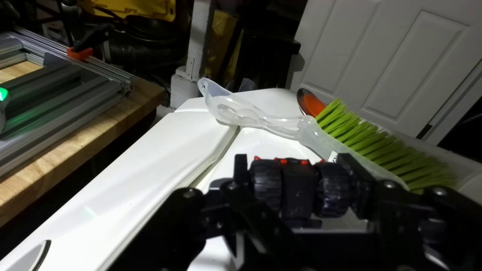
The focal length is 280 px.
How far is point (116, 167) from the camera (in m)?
0.294
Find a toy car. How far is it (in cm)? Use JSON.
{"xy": [298, 188], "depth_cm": 14.1}
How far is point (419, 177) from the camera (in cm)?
24.9
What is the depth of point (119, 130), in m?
0.466
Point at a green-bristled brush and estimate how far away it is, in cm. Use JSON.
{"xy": [376, 142], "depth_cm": 26.5}
